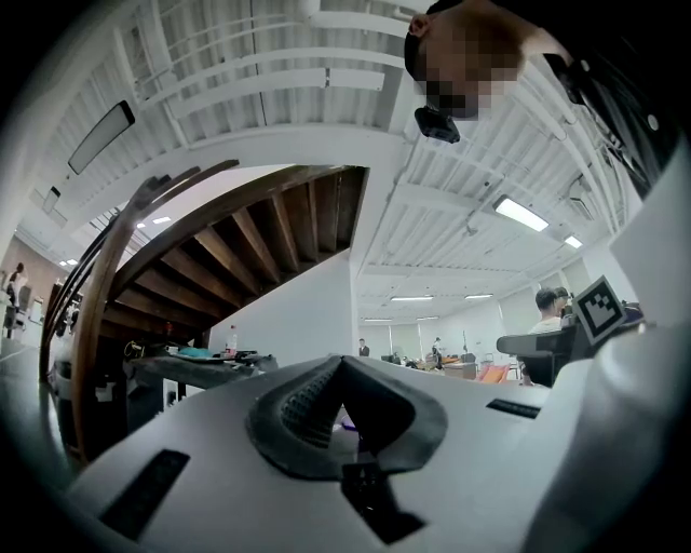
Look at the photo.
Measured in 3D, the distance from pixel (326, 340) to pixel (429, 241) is 6.6 feet.
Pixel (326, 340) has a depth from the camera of 5.9 feet.
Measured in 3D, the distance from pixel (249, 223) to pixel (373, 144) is 3.3 feet.
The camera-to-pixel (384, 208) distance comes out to 4.7 feet.
